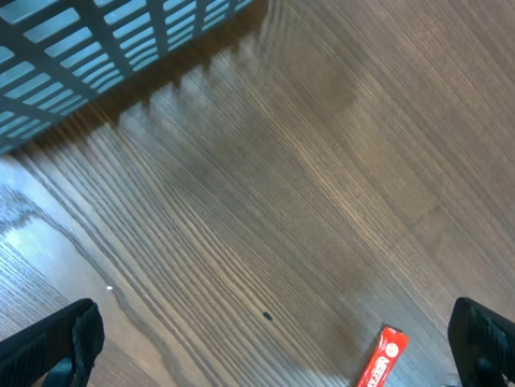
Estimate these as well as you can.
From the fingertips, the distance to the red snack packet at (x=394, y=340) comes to 15 inches.
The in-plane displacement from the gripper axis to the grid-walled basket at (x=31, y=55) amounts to 5 inches to the left and 2 inches up.
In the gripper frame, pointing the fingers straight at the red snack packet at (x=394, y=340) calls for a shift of 6 inches to the right and 11 inches down.
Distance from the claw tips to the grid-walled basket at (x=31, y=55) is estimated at 7 inches.
